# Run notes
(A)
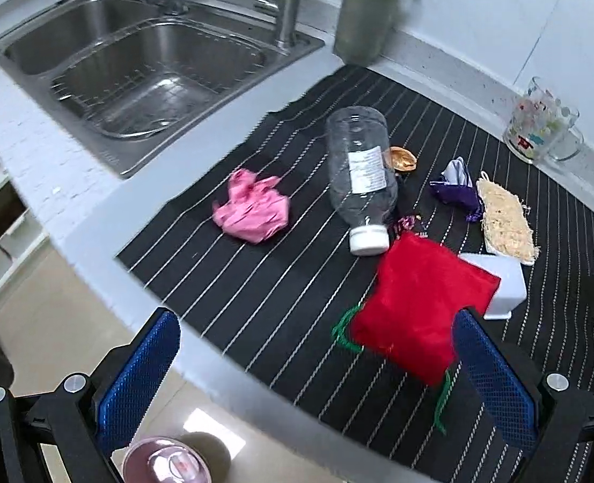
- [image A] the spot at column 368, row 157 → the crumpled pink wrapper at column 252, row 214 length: 104 millimetres
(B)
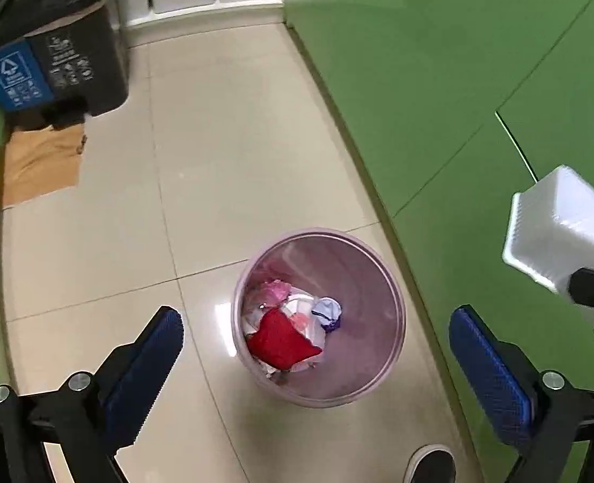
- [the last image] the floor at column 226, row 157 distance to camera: 741 millimetres
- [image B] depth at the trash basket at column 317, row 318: 522 millimetres
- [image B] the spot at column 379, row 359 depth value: 392 millimetres
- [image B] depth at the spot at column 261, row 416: 573 millimetres
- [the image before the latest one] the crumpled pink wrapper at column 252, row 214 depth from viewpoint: 250 millimetres
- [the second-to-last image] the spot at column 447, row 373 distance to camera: 231 millimetres
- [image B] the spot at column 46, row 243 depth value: 606 millimetres
